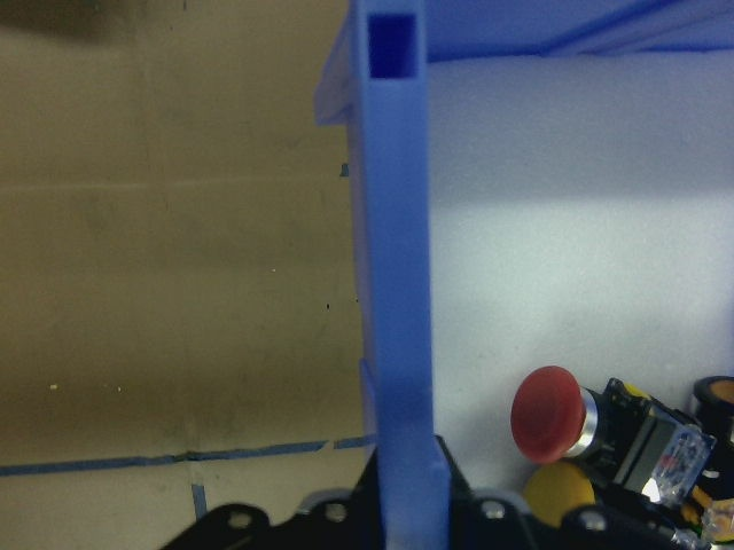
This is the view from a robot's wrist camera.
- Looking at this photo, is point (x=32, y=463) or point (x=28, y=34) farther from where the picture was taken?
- Point (x=32, y=463)
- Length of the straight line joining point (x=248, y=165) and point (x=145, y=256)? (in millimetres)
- 105 millimetres
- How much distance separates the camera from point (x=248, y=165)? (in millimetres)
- 393 millimetres
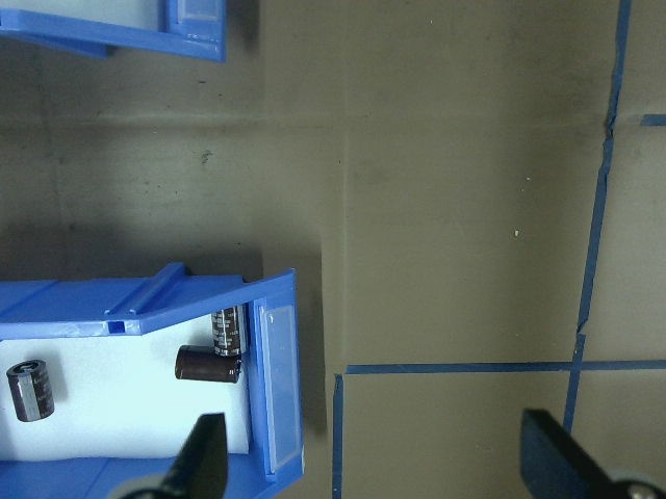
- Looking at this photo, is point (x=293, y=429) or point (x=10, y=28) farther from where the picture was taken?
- Point (x=293, y=429)
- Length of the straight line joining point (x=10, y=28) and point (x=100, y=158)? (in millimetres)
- 154 millimetres
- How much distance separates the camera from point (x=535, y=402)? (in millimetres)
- 490 millimetres
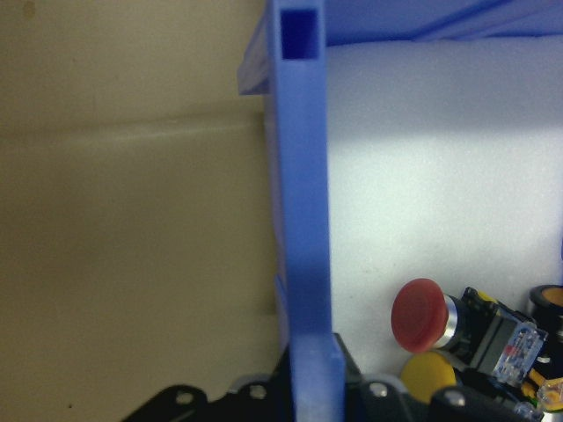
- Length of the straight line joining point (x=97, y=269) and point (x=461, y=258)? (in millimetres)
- 237 millimetres
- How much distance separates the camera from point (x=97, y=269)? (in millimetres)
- 273 millimetres
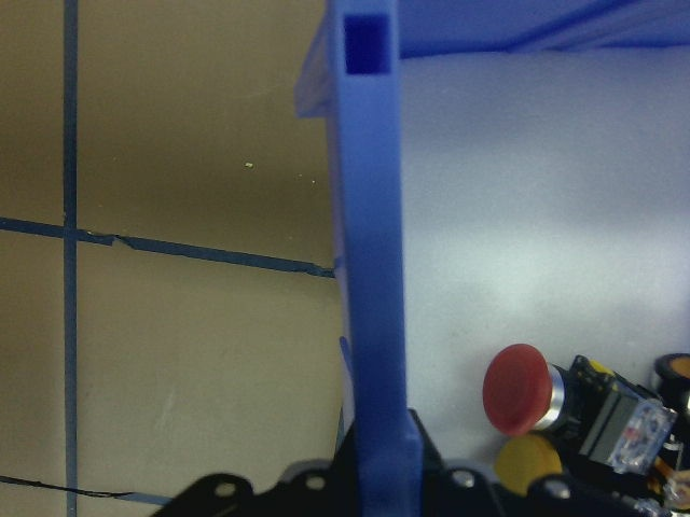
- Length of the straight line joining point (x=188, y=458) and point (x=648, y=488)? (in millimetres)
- 363 millimetres
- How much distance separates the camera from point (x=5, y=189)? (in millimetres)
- 389 millimetres
